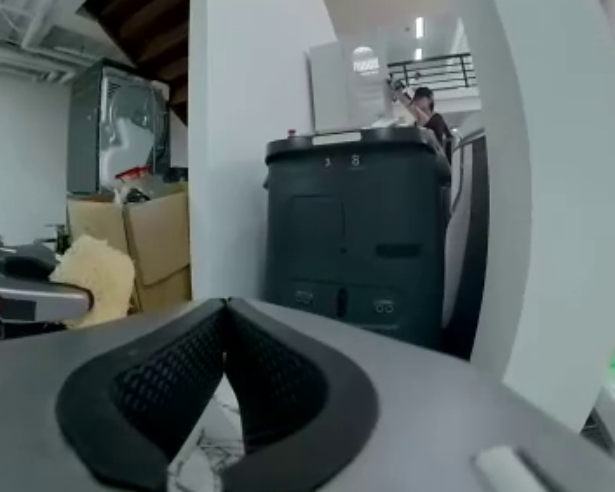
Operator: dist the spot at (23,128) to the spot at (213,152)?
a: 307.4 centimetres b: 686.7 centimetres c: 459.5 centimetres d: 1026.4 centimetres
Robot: a
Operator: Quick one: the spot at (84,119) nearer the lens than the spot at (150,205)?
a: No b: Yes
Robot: a
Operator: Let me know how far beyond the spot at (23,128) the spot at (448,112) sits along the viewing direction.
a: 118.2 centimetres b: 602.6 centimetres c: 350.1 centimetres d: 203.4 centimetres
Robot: c
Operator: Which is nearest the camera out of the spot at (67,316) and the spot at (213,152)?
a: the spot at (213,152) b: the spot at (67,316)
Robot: b
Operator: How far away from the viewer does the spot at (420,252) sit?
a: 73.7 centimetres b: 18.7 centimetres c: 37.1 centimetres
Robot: a
